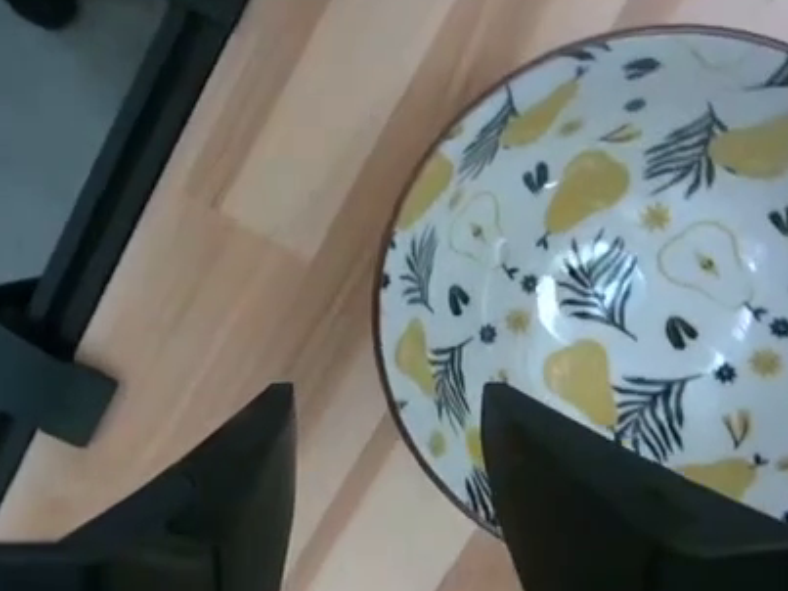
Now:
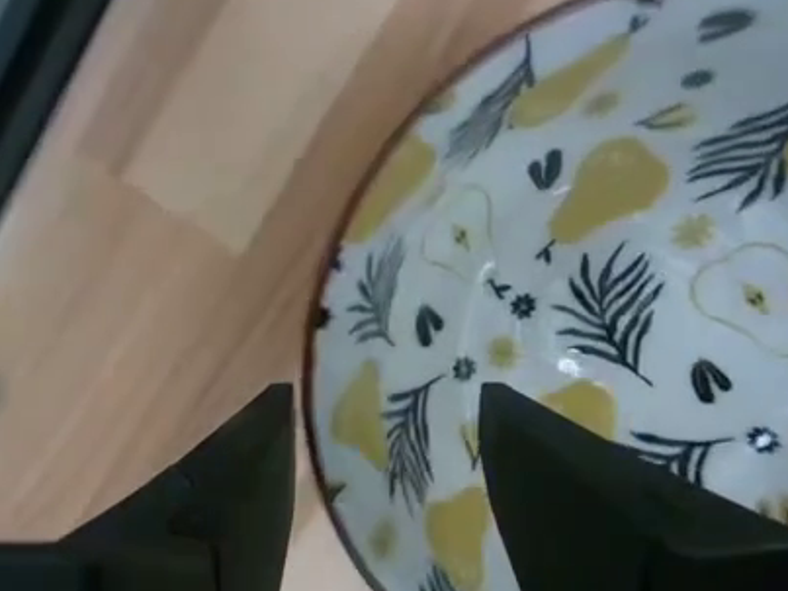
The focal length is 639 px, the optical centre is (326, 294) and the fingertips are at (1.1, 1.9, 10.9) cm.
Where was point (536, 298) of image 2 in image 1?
[539, 277]
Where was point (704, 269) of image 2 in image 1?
[666, 245]
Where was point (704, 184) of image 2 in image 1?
[657, 181]
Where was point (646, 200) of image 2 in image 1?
[615, 195]
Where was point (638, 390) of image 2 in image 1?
[626, 344]
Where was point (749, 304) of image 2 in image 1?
[703, 269]
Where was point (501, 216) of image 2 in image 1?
[506, 214]
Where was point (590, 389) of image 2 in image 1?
[588, 346]
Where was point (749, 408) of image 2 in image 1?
[712, 349]
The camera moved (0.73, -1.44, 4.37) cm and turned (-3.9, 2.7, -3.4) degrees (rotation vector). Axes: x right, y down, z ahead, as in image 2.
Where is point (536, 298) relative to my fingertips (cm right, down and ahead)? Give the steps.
In image 1: (539, 277)
Lens distortion: small
Corrected for the turn = (539, 277) rotated by (3.9, -2.7, 3.4) degrees = (509, 246)
Shift in y = 246 - 298 = -52 px
Pixels from centre = 246 - 294 = -48 px
Depth = (focal length * move down - pixels from centre * move ahead) / shift = (639 * (-1.44) - (-48) * 4.37) / (-52) = (-920.16 - (-209.76)) / (-52) = -710.4 / (-52) = 13.7 cm
Right of the camera = (x - centre x) * depth / focal length = (536 - 326) * 13.7 / 639 = 4.5 cm
Down from the camera = (y - centre y) * depth / focal length = (298 - 294) * 13.7 / 639 = 0.1 cm
From the fingertips = (right, down, depth) - fingertips = (4.5, 0.1, 13.7) - (1.1, 1.9, 10.9) = (3.4, -1.8, 2.8) cm
Would closing now pinch that exact spot? no
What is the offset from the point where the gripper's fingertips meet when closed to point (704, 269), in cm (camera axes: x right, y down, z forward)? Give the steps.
In image 1: (666, 245)
Lens distortion: small
Corrected for the turn = (666, 245) rotated by (3.9, -2.7, 3.4) degrees = (634, 222)
Shift in x = 634 - 704 = -70 px
Pixels from centre = 634 - 326 = 308 px
Depth = (focal length * move right - pixels from centre * move ahead) / shift = (639 * 0.73 - 308 * 4.37) / (-70) = (466.47 - 1345.96) / (-70) = -879.49 / (-70) = 12.6 cm
Right of the camera = (x - centre x) * depth / focal length = (704 - 326) * 12.6 / 639 = 7.5 cm
Down from the camera = (y - centre y) * depth / focal length = (269 - 294) * 12.6 / 639 = -0.5 cm
From the fingertips = (right, down, depth) - fingertips = (7.5, -0.5, 12.6) - (1.1, 1.9, 10.9) = (6.4, -2.4, 1.7) cm
Would closing now pinch that exact spot? no
